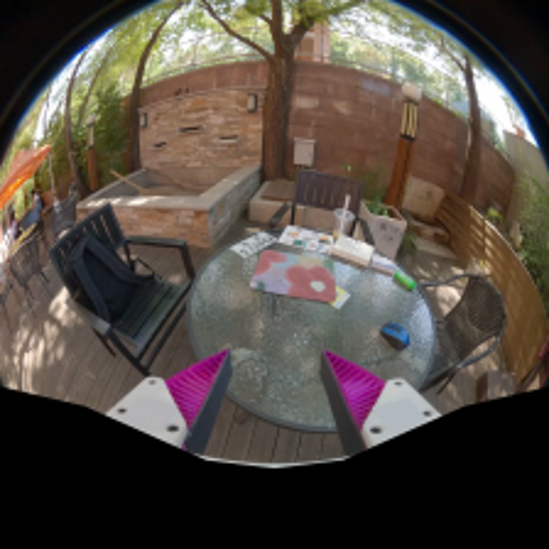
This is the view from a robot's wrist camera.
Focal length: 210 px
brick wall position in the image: (x=243, y=128)
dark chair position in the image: (x=118, y=275)
